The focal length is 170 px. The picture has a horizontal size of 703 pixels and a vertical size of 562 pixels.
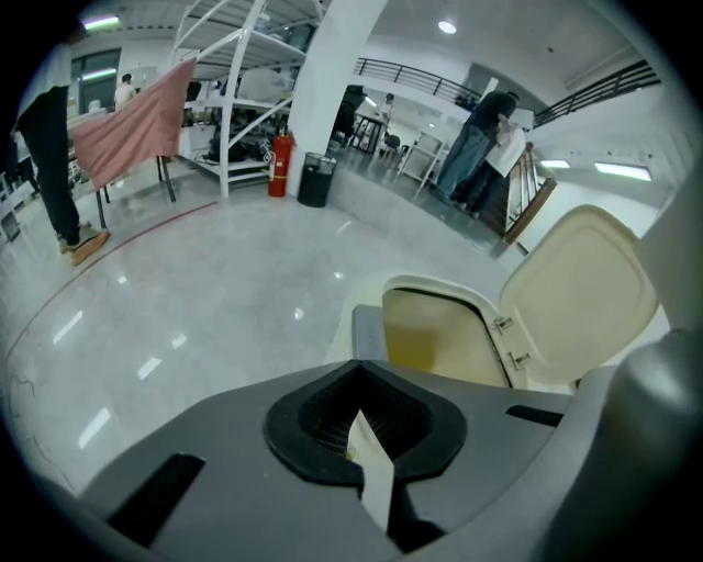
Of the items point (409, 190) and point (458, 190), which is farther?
point (458, 190)

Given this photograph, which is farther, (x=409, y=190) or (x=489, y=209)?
(x=489, y=209)

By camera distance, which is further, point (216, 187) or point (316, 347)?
point (216, 187)

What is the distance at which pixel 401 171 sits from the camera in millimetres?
1988

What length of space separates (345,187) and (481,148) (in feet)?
5.153

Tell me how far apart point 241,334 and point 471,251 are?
1.251m

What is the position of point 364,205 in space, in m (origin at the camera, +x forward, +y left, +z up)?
(1.103, -0.066, 0.532)

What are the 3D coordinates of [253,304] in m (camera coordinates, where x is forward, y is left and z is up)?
(0.503, 0.339, -0.078)

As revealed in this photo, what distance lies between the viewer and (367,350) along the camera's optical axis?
0.384 feet

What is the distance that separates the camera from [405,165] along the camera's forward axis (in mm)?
2100

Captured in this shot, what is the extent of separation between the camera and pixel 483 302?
0.236m

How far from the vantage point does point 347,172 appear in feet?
3.372

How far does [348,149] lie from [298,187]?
1856 mm

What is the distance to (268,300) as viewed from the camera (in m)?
0.535

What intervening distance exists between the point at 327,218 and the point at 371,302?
1014 millimetres

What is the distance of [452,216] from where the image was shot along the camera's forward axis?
48.27 inches

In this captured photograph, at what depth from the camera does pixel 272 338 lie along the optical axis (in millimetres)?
456
